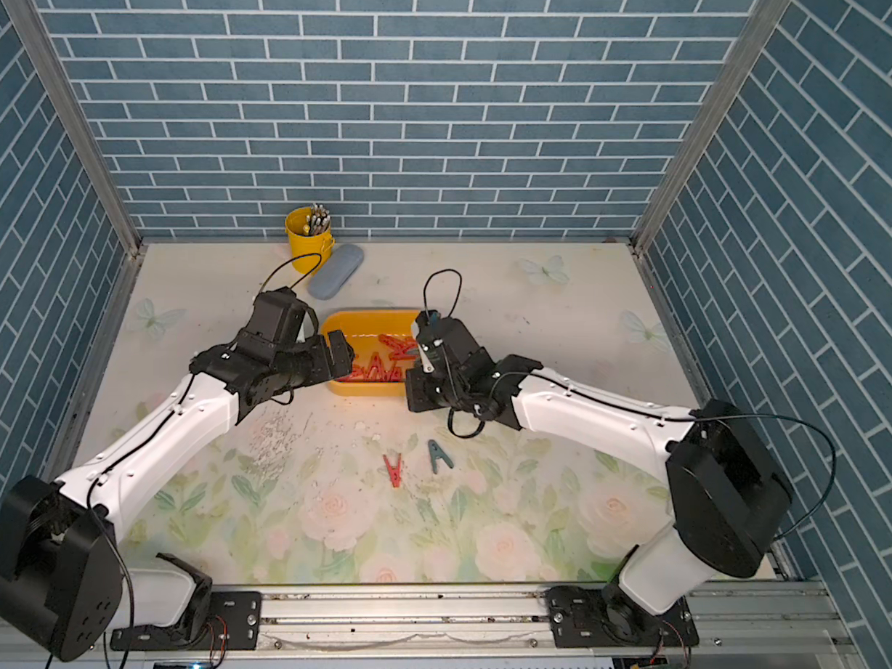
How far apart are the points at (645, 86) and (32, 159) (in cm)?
109.0
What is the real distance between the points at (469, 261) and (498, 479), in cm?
49.7
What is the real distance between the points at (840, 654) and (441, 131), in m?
1.01
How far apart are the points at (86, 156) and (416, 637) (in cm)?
103.0
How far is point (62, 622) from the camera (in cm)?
40.5
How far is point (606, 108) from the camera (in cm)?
101.5
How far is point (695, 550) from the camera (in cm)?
48.7
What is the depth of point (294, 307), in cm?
65.9
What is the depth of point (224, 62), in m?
0.94
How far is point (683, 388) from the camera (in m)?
1.01
